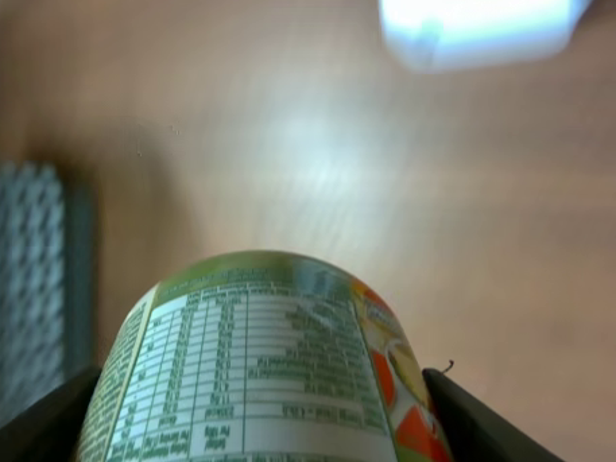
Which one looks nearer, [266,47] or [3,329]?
[266,47]

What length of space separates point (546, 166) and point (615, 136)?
1.30 inches

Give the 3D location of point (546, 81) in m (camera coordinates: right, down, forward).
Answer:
(0.132, -0.084, 0.255)

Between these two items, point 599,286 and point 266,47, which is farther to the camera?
point 266,47

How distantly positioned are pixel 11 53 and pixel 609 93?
75.5 cm

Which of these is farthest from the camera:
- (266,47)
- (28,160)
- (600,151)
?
(28,160)

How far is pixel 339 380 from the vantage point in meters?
0.069

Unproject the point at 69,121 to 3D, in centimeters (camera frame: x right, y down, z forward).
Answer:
(-31.2, -14.3, 54.3)

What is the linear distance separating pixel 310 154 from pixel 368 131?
0.167 ft

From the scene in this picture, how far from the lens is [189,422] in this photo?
62 millimetres

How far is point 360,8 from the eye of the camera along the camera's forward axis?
312 millimetres

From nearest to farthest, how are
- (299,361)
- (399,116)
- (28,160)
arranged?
(299,361)
(399,116)
(28,160)

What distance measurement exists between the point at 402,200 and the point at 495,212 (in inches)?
2.30

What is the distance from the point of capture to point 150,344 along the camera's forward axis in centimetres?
7.6

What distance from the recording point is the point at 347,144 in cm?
32.5

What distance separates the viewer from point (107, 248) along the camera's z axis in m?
0.511

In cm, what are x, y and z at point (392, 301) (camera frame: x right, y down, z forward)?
(5.9, 4.9, 31.4)

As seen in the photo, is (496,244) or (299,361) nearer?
(299,361)

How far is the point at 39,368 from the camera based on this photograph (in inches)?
19.10

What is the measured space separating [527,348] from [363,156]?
0.160m

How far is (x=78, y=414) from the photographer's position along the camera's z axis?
0.073 metres

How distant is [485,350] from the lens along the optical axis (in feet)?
0.927

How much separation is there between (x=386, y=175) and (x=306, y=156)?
0.224ft
